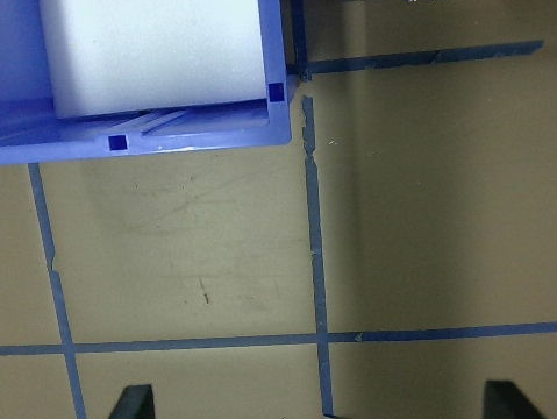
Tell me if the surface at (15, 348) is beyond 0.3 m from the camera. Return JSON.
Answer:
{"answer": true}
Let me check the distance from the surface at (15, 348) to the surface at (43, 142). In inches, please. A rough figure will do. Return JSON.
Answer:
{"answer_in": 11}
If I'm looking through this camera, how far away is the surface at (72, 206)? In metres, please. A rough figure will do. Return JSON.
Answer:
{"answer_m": 0.44}
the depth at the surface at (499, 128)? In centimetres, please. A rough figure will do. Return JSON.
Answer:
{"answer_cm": 39}
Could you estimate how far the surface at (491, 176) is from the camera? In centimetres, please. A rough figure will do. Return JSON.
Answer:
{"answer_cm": 40}
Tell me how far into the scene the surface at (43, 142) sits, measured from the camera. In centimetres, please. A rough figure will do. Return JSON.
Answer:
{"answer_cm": 29}
